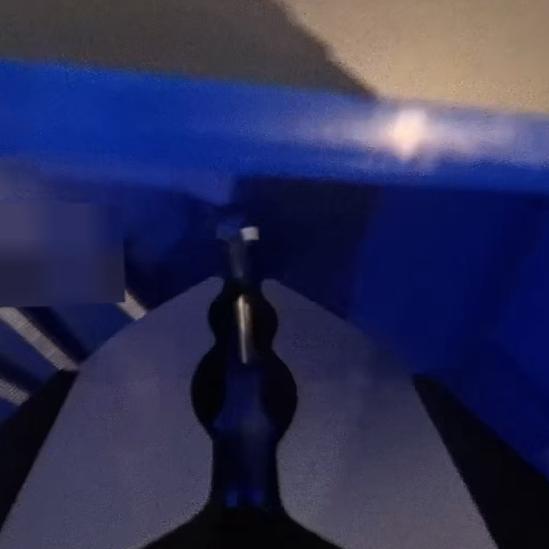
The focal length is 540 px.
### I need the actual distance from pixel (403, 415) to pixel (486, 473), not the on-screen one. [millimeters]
I'd say 15 millimeters.

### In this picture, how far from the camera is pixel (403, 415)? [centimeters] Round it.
About 9 centimeters from the camera.

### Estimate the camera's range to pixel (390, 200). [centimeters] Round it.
Pixel (390, 200) sits about 15 centimeters away.

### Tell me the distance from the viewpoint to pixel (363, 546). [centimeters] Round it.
I'd say 7 centimeters.

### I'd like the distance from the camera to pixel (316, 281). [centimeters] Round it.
16 centimeters, roughly.

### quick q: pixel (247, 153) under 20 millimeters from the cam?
No

